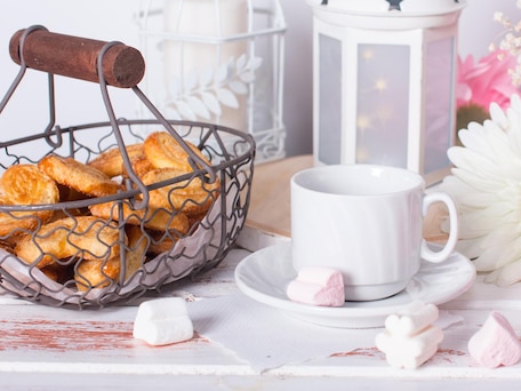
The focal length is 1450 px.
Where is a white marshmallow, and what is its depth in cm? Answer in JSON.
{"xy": [410, 335], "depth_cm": 77.3}
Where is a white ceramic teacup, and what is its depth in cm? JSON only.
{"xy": [365, 225], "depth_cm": 81.5}
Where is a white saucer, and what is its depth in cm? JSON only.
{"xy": [371, 313], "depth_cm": 80.3}
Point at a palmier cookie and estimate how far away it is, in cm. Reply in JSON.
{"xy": [70, 241], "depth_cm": 80.8}
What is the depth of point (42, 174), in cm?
83.0
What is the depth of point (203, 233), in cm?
86.3
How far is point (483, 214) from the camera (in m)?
0.92
